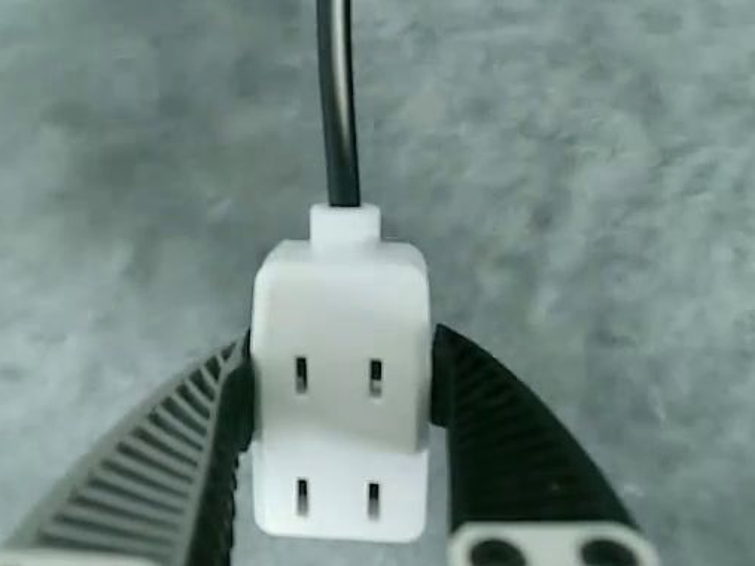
> Measure the white outlet socket for me, longest side. Tell me briefly.
Around 5.9 centimeters long.
> Can the hand, opened 2 centimeters, get around the white outlet socket? Answer yes or no.
No.
> How far back from the lens is the white outlet socket? Tell me briefly.
11.3 centimeters from the camera.
